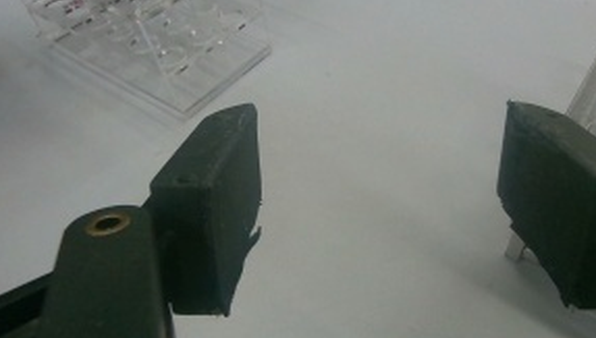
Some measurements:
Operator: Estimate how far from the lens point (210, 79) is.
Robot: About 11.7 in.
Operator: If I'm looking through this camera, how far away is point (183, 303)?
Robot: Point (183, 303) sits about 3.2 in away.
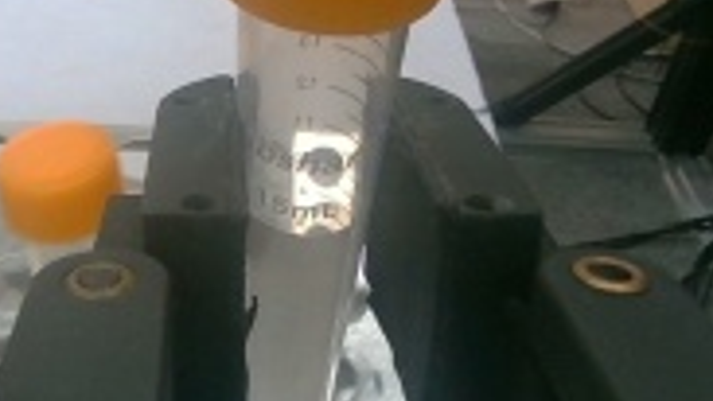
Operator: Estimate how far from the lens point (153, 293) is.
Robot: About 2.7 in.
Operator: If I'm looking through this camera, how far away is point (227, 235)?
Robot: Point (227, 235) sits about 2.9 in away.
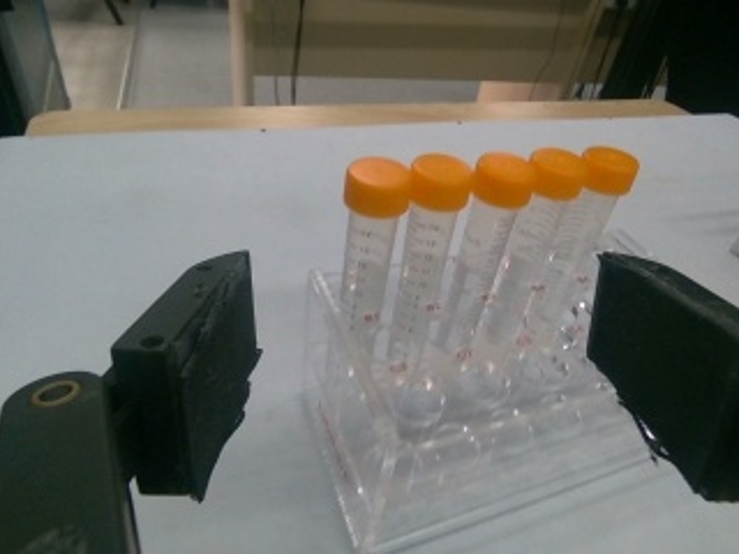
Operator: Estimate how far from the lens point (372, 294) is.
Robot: About 7.3 in.
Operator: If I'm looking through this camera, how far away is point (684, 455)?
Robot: Point (684, 455) sits about 3.0 in away.
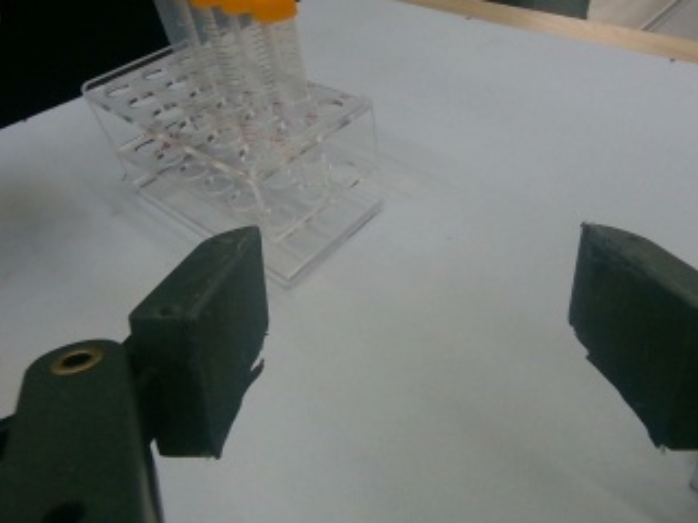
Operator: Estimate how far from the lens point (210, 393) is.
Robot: About 3.0 in.
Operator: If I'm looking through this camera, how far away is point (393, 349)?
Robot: Point (393, 349) sits about 8.7 in away.
